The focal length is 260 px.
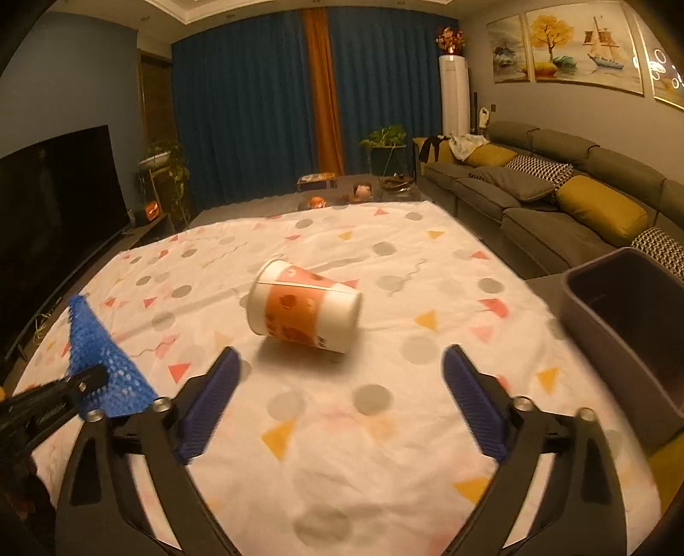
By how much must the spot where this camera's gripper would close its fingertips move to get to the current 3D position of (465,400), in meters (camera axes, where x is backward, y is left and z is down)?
(0.046, -0.045, 0.008)

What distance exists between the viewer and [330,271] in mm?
327

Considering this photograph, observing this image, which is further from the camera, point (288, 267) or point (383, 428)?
point (288, 267)

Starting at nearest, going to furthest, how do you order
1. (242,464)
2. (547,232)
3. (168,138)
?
(242,464), (547,232), (168,138)

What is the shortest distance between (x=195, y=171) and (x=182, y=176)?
103.2 cm

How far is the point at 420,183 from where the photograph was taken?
8.177ft

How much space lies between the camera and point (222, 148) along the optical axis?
2.64 meters

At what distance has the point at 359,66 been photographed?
230.8cm

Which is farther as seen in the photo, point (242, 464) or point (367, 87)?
point (367, 87)

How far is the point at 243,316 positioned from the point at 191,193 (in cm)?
332.9

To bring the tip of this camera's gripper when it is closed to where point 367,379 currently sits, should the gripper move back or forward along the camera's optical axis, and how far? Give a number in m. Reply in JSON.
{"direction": "forward", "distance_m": 0.064}

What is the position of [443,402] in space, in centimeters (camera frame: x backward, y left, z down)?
(-16.8, -7.5, 8.9)

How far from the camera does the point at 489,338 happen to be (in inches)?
8.27

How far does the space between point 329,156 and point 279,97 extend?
37.09 inches

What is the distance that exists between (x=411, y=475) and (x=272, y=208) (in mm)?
2808

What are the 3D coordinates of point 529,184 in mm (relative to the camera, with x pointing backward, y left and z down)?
(-1294, -1217, -610)

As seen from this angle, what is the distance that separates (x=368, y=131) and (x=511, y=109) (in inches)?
66.53

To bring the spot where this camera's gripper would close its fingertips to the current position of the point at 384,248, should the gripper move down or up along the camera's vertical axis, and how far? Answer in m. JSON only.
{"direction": "up", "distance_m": 0.081}

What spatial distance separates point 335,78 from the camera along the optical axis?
7.799 feet

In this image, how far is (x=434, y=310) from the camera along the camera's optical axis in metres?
0.25

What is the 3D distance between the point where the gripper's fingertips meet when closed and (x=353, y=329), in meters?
0.08

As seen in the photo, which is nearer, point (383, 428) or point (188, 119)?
point (383, 428)

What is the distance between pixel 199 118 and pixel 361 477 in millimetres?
3475

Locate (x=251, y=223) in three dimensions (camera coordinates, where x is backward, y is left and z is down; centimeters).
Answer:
(-49.6, 17.6, -11.2)

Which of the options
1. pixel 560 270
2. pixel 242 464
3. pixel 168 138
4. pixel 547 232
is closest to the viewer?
pixel 242 464

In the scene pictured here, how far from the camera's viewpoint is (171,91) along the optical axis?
2096mm

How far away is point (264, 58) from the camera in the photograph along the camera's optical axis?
6.986ft
